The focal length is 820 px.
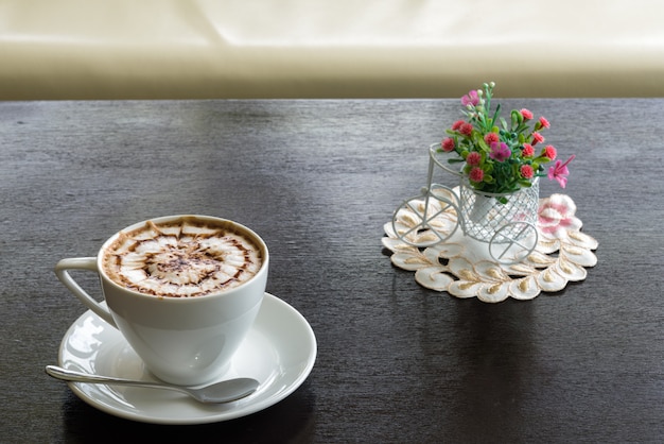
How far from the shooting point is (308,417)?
0.63 meters

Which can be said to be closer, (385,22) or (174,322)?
(174,322)

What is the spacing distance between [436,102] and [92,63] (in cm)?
82

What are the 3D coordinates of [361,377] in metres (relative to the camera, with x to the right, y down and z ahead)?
(0.02, 0.13, 0.67)

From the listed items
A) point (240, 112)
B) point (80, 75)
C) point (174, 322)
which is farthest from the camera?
point (80, 75)

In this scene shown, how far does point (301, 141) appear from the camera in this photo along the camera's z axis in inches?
42.8

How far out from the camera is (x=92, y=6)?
1.85 meters

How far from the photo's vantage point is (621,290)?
31.4 inches

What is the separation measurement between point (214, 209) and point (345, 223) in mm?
149

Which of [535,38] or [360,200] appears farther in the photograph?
[535,38]

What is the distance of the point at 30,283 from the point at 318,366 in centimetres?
30

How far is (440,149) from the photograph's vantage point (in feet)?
2.85

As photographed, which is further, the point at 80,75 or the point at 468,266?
the point at 80,75

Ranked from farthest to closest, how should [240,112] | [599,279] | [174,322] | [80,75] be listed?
[80,75]
[240,112]
[599,279]
[174,322]

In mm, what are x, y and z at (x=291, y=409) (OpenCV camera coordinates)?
(-31, 144, 634)

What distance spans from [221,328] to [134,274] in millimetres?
79

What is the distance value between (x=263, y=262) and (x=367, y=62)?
1.12 metres

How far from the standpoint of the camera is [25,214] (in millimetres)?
910

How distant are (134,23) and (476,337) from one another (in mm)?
1316

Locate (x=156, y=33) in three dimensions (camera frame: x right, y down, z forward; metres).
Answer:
(-0.37, -0.40, 1.75)

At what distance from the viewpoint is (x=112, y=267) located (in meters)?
0.63

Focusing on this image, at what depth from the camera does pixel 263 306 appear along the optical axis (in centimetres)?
73

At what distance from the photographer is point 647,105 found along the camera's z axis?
3.97ft
